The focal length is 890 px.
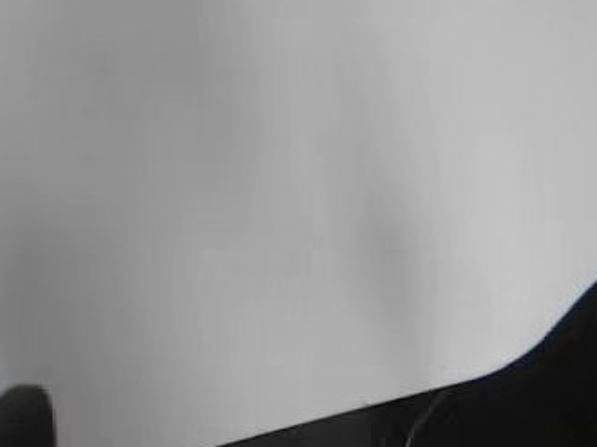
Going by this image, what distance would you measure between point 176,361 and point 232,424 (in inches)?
0.98

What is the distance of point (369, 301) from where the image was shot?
263mm

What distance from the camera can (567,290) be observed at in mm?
261

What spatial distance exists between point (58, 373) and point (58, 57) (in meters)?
0.094

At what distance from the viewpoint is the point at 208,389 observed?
0.266 m

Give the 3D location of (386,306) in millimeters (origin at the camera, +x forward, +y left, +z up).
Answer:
(263, -26, -25)

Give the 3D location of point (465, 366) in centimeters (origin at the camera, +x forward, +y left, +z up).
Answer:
(26.3, -4.9, -4.2)

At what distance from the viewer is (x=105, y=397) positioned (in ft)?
0.876

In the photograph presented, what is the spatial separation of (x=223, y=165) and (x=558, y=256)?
10.2cm

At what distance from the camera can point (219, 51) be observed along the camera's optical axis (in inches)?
10.32

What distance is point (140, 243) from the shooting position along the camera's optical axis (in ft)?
0.870

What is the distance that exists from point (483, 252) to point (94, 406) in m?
0.124

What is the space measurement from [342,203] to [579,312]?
80mm

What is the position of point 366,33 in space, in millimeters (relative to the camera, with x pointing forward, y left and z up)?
(260, -20, 56)

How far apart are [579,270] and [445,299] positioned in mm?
40

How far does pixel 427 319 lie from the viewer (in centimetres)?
26.3

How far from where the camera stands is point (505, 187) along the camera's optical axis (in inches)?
10.26

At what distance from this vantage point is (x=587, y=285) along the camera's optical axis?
261mm
